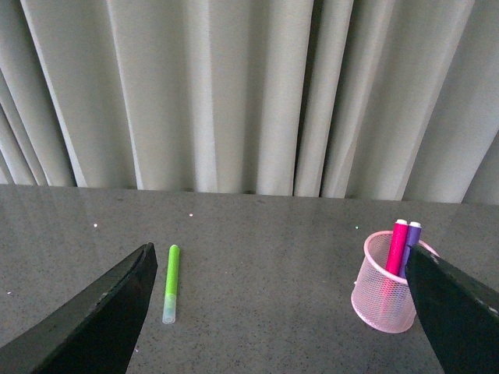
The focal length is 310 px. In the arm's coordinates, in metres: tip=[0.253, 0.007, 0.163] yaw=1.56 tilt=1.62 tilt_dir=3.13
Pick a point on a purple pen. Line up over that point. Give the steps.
Purple pen: at (415, 226)
Spot straight below the gripper: below the picture
Error right in the picture ≈ 0.186 m
Error up in the picture ≈ 0.216 m
Picture right, in the arm's axes = (cos(yaw), sin(yaw)) = (cos(1.56), sin(1.56)) = (0.011, 1.000)
Picture up, in the arm's axes = (-sin(yaw), cos(yaw)) = (-1.000, 0.011)
Move = error right × picture right + error up × picture up = 0.186 × (0.011, 1.000) + 0.216 × (-1.000, 0.011) = (-0.214, 0.188) m
New position = tip + move = (0.253, 0.007) + (-0.214, 0.188) = (0.039, 0.195) m
Distance to move = √((-0.214)² + 0.188²) = 0.285 m
Already lined up (within 0.02 m)? 0.285 ≥ 0.02, so no
